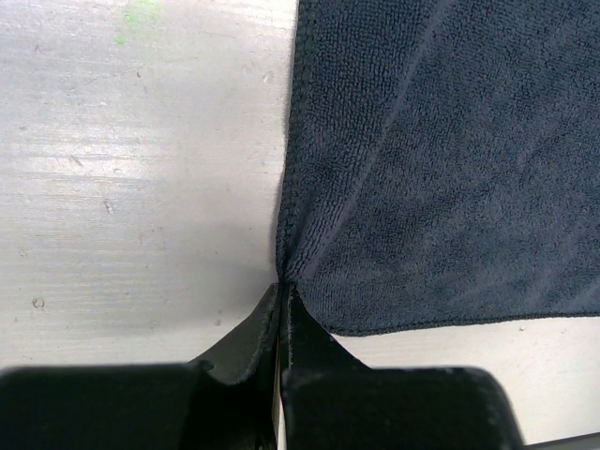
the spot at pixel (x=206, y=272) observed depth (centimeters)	14.1
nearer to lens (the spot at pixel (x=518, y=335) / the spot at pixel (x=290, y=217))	spot at pixel (x=290, y=217)
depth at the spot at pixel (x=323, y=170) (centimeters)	13.2
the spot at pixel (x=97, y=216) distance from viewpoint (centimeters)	12.2
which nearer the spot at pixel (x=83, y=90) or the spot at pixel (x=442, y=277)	spot at pixel (x=83, y=90)
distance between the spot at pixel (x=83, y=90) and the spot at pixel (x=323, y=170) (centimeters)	7.9
